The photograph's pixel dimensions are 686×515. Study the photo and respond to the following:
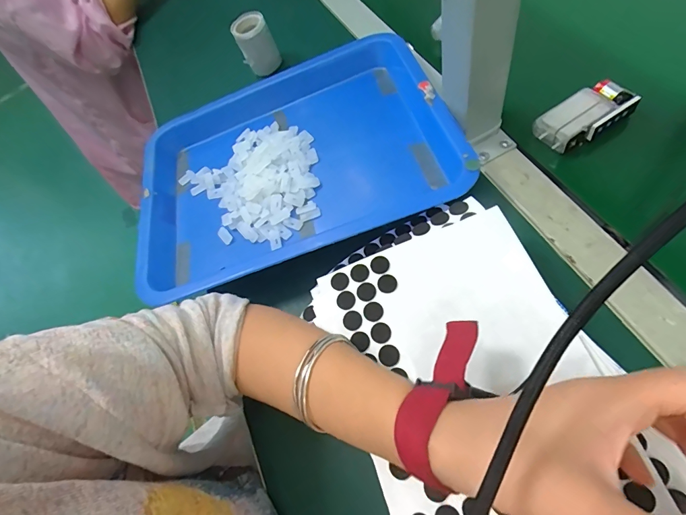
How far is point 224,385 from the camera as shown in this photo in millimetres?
256

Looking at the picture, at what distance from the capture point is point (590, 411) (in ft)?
0.49

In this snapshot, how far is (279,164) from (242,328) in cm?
20.1

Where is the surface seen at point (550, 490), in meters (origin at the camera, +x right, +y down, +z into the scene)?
(0.075, 0.084, 0.134)

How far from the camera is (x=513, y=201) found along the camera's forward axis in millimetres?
334

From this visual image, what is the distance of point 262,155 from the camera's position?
40.6 centimetres

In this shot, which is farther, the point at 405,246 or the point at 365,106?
the point at 365,106

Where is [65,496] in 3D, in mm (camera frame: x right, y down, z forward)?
(-125, 108, 169)

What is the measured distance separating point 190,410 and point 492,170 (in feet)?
1.06

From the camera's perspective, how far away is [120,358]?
0.21 m

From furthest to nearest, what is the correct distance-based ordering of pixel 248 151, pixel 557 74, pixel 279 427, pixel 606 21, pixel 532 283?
pixel 557 74 > pixel 606 21 > pixel 248 151 > pixel 279 427 > pixel 532 283

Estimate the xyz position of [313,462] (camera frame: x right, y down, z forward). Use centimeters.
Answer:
(-2.3, 15.8, 28.7)

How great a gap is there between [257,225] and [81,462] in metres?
0.23

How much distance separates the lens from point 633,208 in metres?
0.63

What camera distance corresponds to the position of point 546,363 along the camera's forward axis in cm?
12.8

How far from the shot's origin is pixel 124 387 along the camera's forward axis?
0.675 feet

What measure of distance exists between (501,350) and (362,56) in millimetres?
366

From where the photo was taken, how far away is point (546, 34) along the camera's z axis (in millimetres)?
577

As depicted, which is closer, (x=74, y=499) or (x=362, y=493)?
(x=74, y=499)

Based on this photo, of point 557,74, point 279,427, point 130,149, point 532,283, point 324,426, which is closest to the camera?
point 324,426

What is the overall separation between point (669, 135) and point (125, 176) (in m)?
1.23

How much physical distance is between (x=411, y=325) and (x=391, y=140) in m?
0.22
